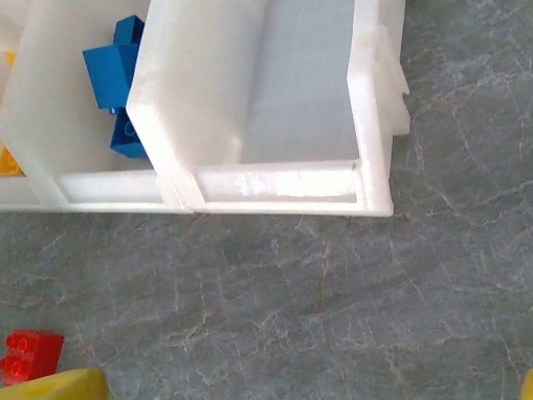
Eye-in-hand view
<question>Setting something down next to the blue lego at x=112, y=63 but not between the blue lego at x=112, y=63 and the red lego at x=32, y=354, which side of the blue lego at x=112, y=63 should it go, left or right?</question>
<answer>right</answer>
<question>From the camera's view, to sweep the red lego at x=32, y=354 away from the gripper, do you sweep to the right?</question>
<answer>no</answer>
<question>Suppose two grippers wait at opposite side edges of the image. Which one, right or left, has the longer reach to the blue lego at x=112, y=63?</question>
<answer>right</answer>
